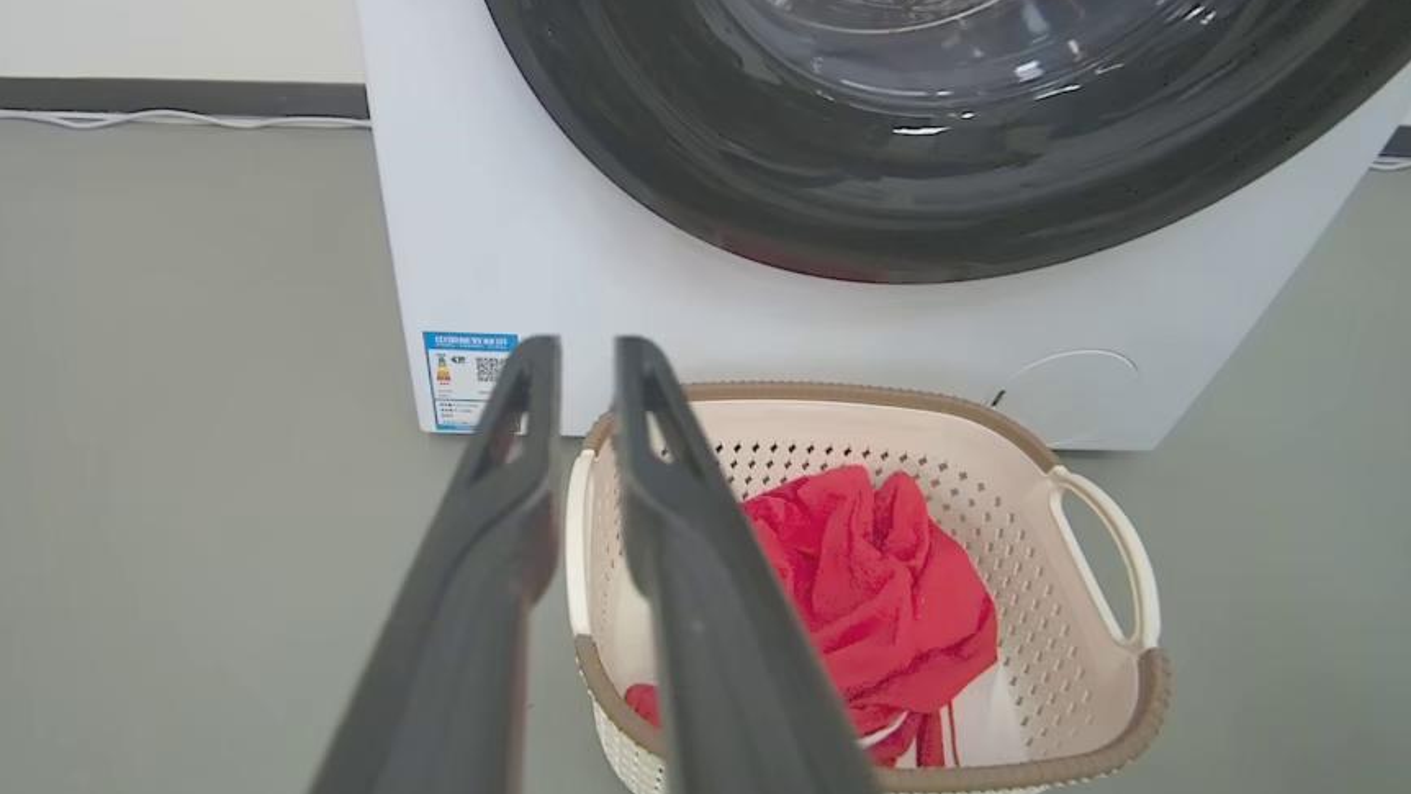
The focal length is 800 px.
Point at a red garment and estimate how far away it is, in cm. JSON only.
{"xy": [873, 572], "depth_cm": 48.8}
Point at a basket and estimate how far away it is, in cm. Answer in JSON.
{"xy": [1069, 706], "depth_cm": 42.8}
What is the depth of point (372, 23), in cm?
44.4
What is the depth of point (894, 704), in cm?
44.6
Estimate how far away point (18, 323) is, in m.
0.782
